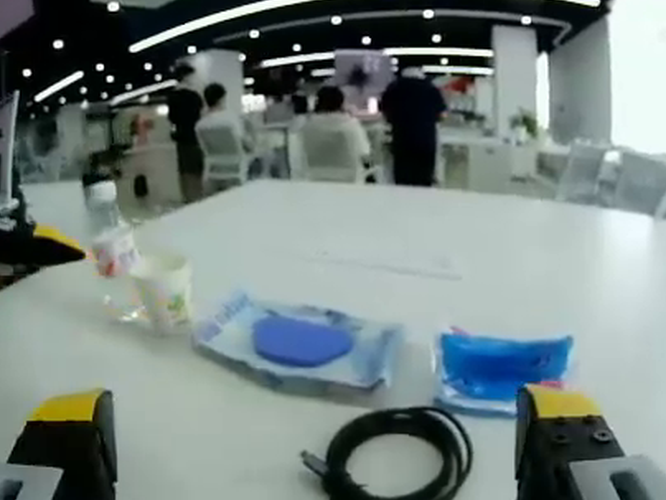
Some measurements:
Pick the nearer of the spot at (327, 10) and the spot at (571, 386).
spot at (571, 386)
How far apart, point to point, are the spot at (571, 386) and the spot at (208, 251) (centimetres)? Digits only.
59
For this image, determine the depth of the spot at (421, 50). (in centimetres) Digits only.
512
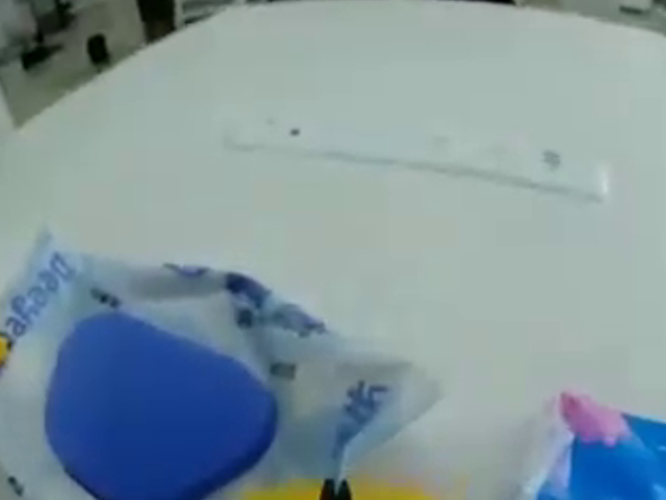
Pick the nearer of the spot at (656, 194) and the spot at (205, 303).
spot at (205, 303)
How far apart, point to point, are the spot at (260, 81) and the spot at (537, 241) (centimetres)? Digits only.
36
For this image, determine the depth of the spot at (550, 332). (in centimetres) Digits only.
19
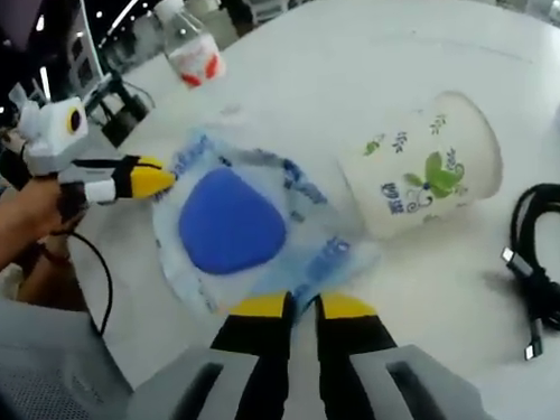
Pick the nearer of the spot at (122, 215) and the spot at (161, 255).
spot at (161, 255)
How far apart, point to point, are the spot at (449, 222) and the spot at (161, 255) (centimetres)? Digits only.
22
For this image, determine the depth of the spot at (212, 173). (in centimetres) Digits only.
22
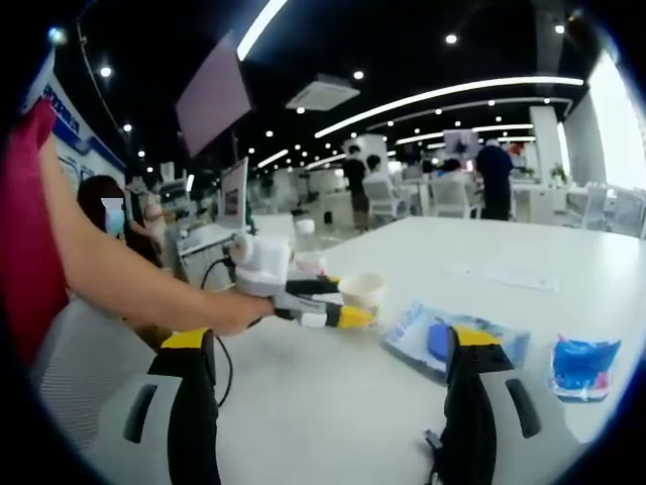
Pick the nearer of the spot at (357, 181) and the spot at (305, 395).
spot at (305, 395)
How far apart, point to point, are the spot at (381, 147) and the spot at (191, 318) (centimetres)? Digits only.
576
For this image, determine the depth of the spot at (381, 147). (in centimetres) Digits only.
515
